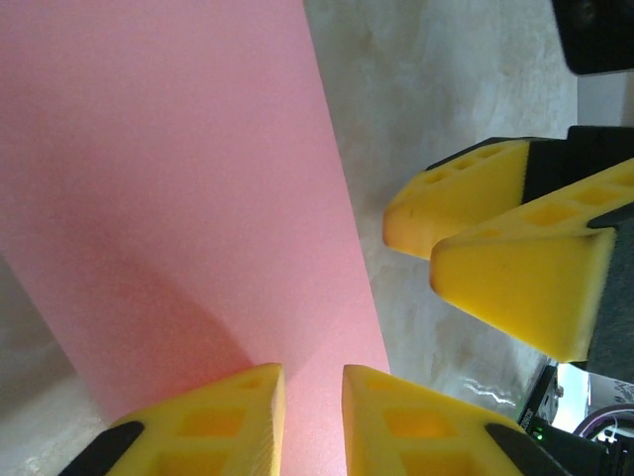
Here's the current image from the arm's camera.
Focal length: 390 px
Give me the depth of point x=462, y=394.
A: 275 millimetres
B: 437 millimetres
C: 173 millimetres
A
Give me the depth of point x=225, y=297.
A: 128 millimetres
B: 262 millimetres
A
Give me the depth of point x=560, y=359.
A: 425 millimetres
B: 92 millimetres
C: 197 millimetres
B
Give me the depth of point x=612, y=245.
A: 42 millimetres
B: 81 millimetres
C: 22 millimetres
B
